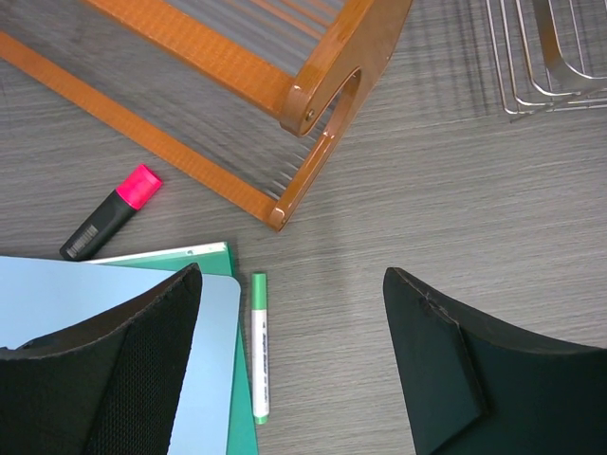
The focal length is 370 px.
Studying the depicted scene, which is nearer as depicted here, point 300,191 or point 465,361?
point 465,361

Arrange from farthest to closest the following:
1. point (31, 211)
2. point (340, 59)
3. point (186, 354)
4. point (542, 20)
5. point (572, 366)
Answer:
1. point (31, 211)
2. point (542, 20)
3. point (340, 59)
4. point (186, 354)
5. point (572, 366)

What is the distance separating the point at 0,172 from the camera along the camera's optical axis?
34.0 centimetres

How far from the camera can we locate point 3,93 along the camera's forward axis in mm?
350

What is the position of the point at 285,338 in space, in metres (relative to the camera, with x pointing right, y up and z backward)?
(-0.016, -0.093, -0.316)

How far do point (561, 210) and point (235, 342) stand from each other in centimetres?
30.3

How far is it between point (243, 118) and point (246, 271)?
0.448 feet

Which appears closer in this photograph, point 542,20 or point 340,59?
point 340,59

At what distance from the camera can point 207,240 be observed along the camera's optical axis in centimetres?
32.6

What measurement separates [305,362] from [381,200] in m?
0.15

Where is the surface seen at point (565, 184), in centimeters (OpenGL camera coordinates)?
(23.1, 4.0, -32.6)

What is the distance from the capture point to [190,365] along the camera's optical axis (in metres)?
0.30

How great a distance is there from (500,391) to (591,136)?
36.3 centimetres

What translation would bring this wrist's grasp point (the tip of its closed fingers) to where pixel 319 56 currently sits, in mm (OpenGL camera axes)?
(10, 92, -9)

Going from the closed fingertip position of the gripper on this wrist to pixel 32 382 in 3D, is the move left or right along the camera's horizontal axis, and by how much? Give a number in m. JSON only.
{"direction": "left", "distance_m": 0.036}

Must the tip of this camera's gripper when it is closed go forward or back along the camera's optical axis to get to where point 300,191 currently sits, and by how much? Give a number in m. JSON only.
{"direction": "forward", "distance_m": 0.145}

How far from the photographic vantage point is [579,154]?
1.079ft

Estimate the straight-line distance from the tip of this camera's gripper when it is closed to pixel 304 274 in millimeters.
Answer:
174

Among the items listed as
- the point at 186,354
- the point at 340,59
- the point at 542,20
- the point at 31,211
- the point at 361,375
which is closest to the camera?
the point at 186,354

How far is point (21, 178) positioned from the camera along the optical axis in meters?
0.34

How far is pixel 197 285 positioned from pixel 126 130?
0.750 feet

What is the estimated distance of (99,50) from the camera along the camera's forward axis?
1.139ft

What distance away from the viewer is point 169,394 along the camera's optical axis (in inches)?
4.41

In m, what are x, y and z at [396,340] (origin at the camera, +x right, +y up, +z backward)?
(0.033, -0.040, -0.133)

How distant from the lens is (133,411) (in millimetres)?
87

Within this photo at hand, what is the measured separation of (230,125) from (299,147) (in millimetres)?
65

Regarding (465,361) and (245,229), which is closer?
(465,361)
